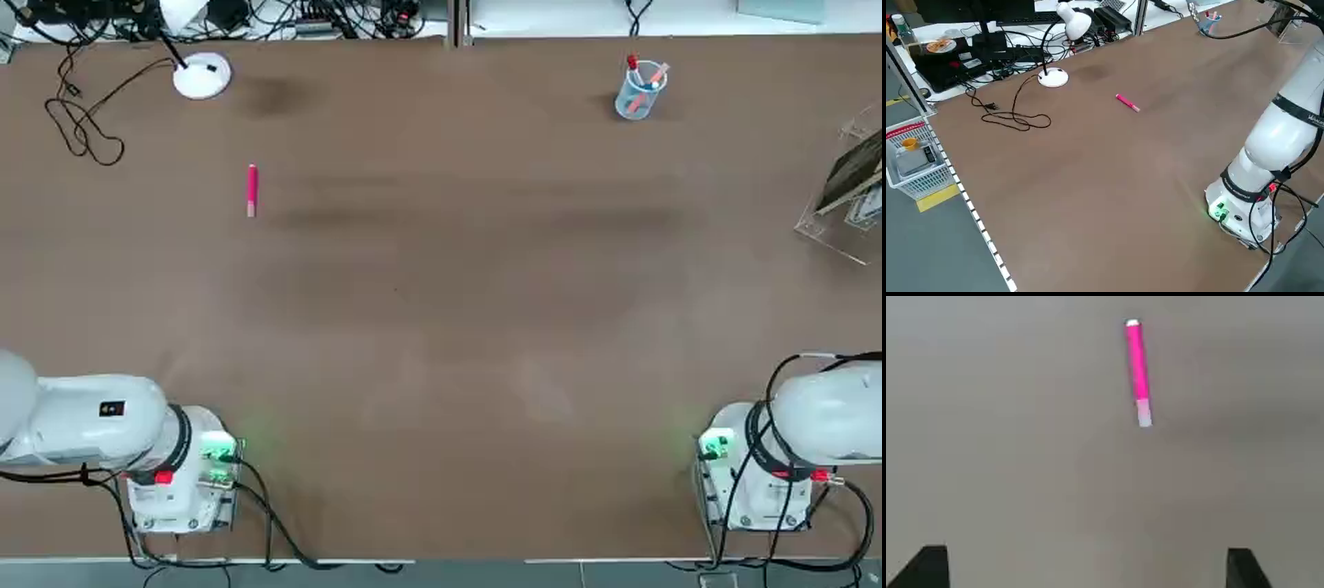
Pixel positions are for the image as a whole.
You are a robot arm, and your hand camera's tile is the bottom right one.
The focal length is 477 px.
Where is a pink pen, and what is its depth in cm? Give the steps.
Pixel: (1138, 372)
Edges: (1132, 319), (1145, 427)
Span in the image = √((1145 − 1132)² + (427 − 319)²) = 109 px
Physical span ≈ 13.6 cm
Distance = focal length × physical span ÷ span in the image = 477 × 13.6 ÷ 109 = 59.5 cm
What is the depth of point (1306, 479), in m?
0.622
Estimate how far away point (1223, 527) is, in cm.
63.4
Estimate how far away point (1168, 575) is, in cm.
64.7
